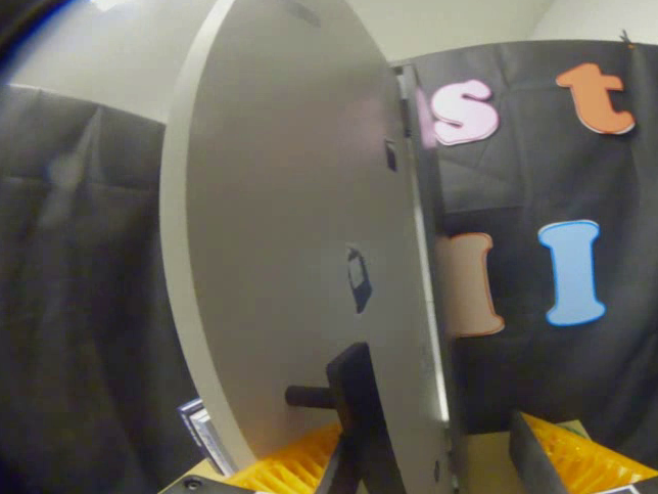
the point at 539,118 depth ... 25 inches.
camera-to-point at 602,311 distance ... 22 inches.
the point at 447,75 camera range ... 30 inches.
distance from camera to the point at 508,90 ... 26 inches.
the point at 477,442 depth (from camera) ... 27 inches.
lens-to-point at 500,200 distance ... 27 inches.
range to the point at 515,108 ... 26 inches.
